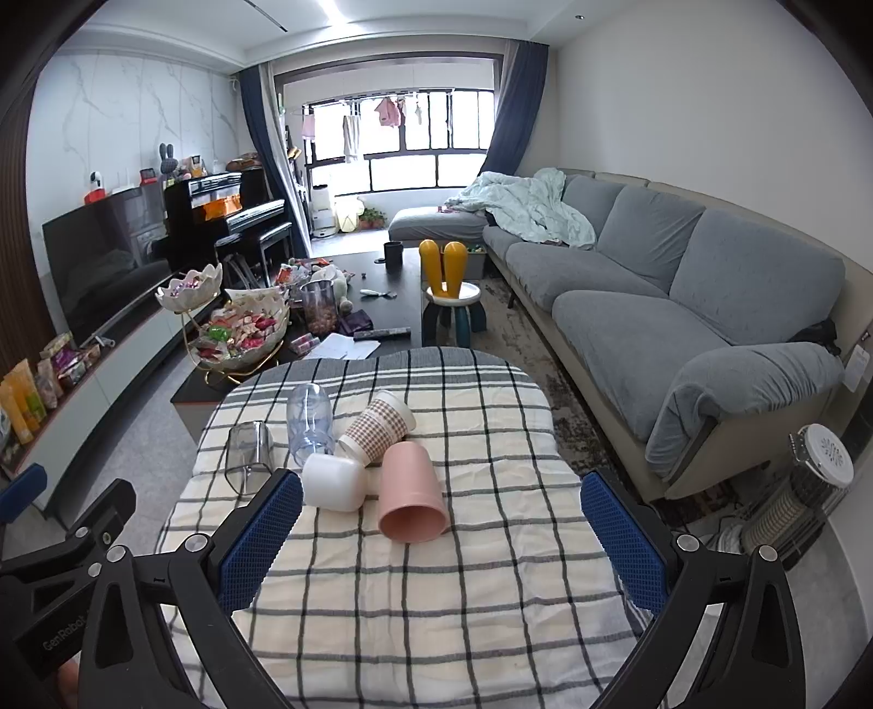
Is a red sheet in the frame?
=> nope
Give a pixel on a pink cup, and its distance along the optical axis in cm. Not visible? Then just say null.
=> [412, 499], 30.9 cm
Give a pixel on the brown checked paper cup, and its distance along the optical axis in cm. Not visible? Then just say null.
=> [380, 428], 41.7 cm
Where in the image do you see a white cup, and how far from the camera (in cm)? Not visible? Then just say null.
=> [334, 483], 34.2 cm
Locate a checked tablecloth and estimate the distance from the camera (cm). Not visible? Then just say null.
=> [437, 589], 29.0 cm
